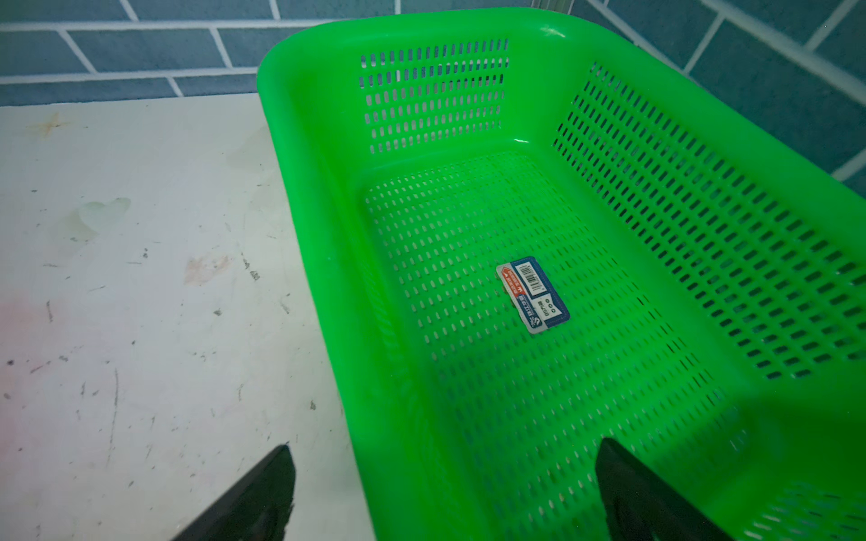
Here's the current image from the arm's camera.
To face the green basket seen at (x=305, y=224) head-on, the hand should translate 48 mm to the left and 53 mm up.
I need to move sideways to line up with the barcode sticker seen at (x=533, y=294), and the move is 71 mm to the right.
The axial distance from the jaws to the green basket seen at (x=305, y=224) is 50 mm.
